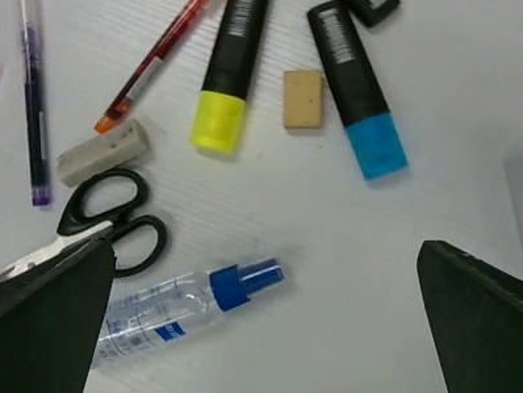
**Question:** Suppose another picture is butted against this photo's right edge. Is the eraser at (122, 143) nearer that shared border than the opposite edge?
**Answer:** no

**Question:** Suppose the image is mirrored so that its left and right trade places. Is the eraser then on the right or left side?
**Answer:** right

